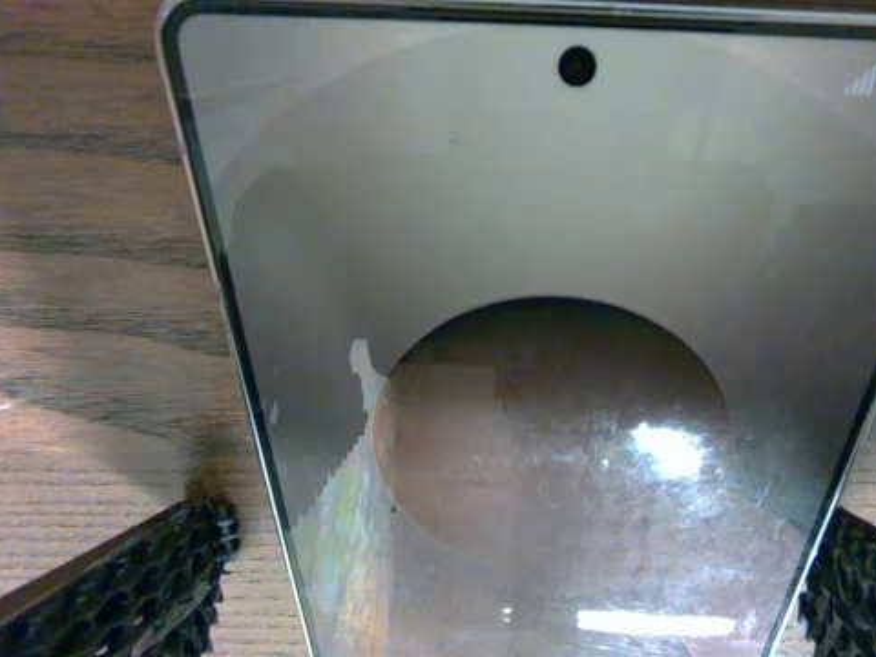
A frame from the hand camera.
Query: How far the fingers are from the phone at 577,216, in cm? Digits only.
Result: 5.7
